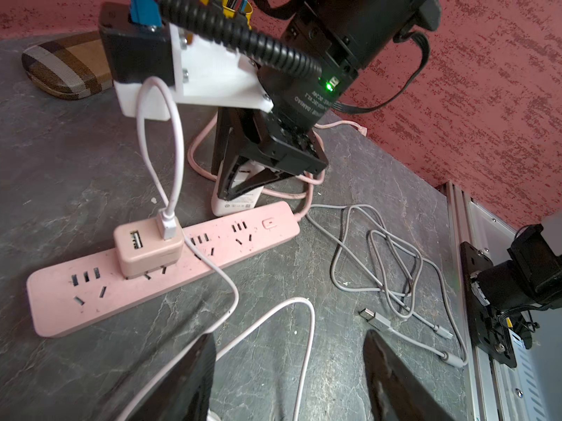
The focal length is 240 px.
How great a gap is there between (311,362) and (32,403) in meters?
0.206

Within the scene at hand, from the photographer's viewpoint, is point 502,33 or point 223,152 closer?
point 223,152

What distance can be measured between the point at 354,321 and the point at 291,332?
8.4 cm

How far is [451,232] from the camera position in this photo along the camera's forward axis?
477mm

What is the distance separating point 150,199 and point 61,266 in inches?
4.01

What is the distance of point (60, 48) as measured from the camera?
282 mm

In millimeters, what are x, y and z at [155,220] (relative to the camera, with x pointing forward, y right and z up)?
(174, -90, -7)

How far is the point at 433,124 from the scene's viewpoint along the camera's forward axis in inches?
22.03

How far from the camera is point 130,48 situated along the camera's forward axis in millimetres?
121

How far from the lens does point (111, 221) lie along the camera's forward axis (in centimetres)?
23.6

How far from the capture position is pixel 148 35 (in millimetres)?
121

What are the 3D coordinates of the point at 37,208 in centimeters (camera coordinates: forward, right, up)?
(21.8, -21.7, 0.2)

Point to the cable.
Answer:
[297, 299]

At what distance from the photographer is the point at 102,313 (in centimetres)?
17.3

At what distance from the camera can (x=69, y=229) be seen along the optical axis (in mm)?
219

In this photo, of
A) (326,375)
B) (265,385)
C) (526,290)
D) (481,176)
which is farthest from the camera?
(481,176)

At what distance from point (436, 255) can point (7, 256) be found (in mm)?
540

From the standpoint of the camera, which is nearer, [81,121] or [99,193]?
[99,193]
